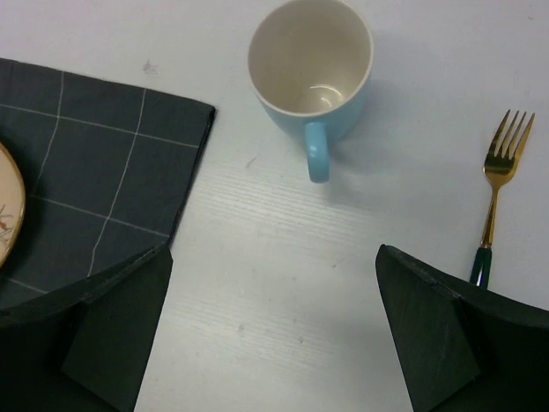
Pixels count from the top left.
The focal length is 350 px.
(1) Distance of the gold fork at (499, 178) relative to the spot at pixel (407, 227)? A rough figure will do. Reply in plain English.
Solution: Around 0.08 m.
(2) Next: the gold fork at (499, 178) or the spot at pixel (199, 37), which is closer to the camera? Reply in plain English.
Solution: The gold fork at (499, 178), I think.
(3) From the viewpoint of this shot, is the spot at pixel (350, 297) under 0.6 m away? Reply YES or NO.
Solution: YES
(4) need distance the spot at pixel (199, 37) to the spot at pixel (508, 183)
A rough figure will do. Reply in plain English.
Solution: I'd say 0.31 m.
